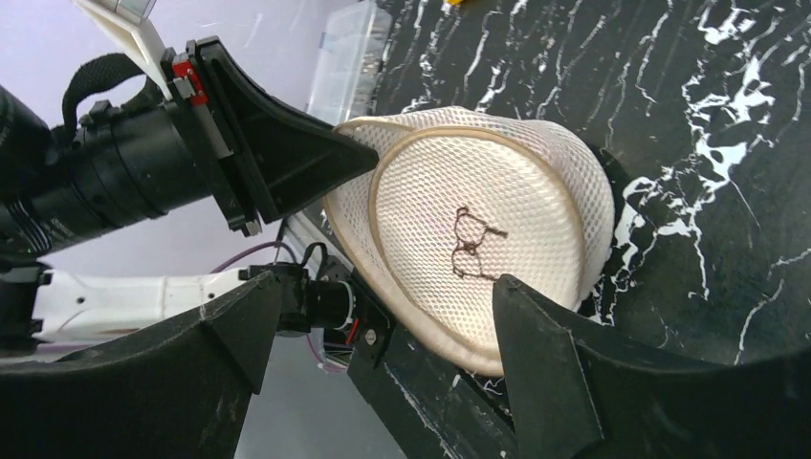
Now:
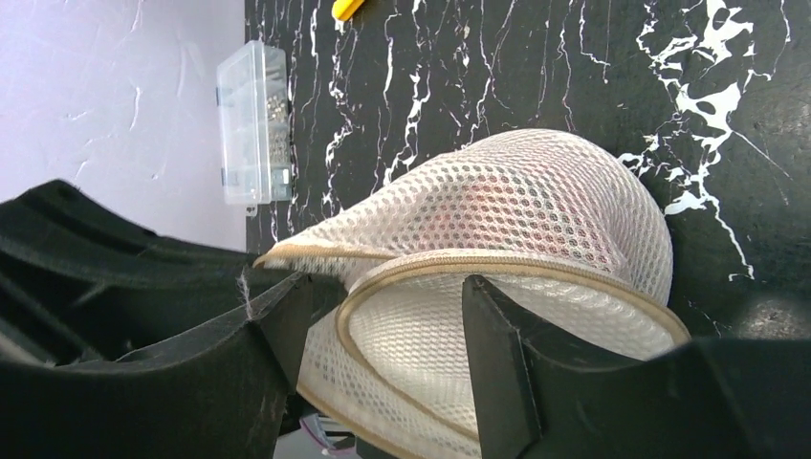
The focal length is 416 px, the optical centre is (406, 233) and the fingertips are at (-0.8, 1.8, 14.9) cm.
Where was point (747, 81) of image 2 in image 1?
[754, 143]
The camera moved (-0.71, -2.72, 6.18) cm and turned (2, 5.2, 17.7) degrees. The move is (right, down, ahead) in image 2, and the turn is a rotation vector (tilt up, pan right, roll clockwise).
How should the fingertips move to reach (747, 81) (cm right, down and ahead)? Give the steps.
Match in image 1: (754, 143)
Lens distortion: small
With the camera's turn undone = (754, 143) rotated by (-2, -5.2, -17.7) degrees = (654, 75)
Parallax in x = 654 - 747 = -93 px
Pixels from centre = 654 - 406 = 248 px
Depth = (focal length · move right - pixels from centre · move ahead) / parallax = (416 · (-0.71) - 248 · 6.18) / (-93) = (-295.36 - 1532.64) / (-93) = -1828 / (-93) = 19.7 cm
Right of the camera ≈ 16.4 cm
Down from the camera ≈ -7.3 cm
Offset = (right, down, depth) - fingertips = (16.4, -7.3, 19.7) - (-0.8, 1.8, 14.9) = (17.2, -9.1, 4.8) cm
Between the fingers? no
